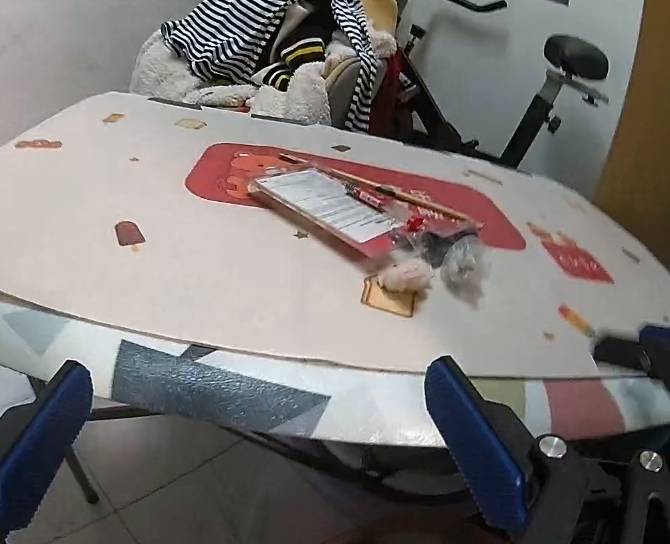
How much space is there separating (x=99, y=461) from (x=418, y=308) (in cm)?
60.7

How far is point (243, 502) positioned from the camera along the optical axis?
59.5 centimetres

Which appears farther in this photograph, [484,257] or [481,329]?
[484,257]

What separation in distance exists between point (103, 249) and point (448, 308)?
25.9cm

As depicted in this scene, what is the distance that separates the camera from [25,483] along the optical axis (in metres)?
0.058

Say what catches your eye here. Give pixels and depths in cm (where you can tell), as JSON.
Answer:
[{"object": "table", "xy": [191, 307], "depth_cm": 24.3}, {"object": "white label", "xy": [325, 203], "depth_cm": 37.0}, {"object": "clear plastic wrapper", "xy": [442, 246]}, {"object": "exercise bike", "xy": [530, 127], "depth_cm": 104.6}]

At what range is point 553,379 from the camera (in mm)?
261

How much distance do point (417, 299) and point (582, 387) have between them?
0.150 metres

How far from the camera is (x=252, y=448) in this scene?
0.689 metres

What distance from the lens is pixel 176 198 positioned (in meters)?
0.350

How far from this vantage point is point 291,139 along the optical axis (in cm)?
56.6

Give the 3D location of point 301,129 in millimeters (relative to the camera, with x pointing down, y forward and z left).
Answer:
(-224, 624, 48)

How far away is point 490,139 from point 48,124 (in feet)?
4.503

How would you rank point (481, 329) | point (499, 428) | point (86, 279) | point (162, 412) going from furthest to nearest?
point (481, 329), point (86, 279), point (162, 412), point (499, 428)

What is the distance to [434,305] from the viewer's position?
30.2 centimetres

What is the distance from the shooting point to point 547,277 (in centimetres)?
38.1

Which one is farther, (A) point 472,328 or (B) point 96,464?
(B) point 96,464

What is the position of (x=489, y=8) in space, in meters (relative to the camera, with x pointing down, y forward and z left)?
(-0.876, 1.140, -0.581)
